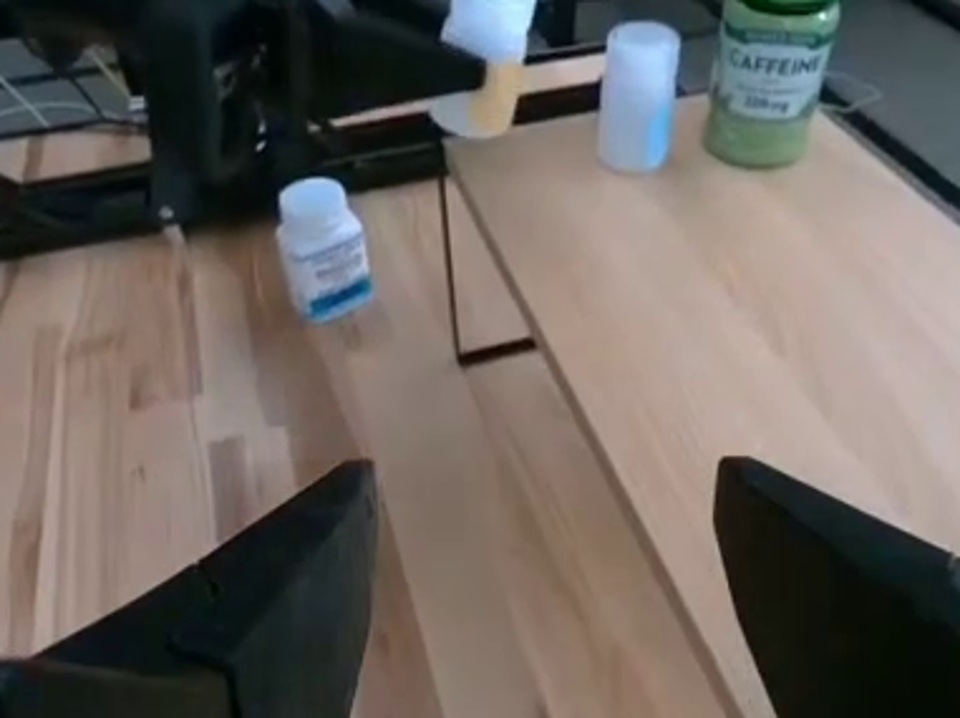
If a sideways scanning beam hits the white bottle at <318, 235> after the white cap at <643, 44>, is it travelling toward the left or right?
=> Left
If the white bottle at <318, 235> and the white cap at <643, 44> were accidentally swapped, on which side of the white cap at <643, 44> would the white bottle at <318, 235> then be, right or left?
=> Right
Sorting items by how far they are from the camera, closest first, does the white bottle at <318, 235> come after the green-capped bottle at <782, 11>?
=> Yes
In the camera's view, which way, right or left, should the green-capped bottle at <782, 11> be pushed to move it toward the gripper?
=> Left
If you stood in front of the camera facing into its lens, which hand would be on the side of the green-capped bottle at <782, 11>: left or right?
=> Left
Compared with the white bottle at <318, 235>, does the white cap at <643, 44> have more room between it and the photo's top edge?
=> No
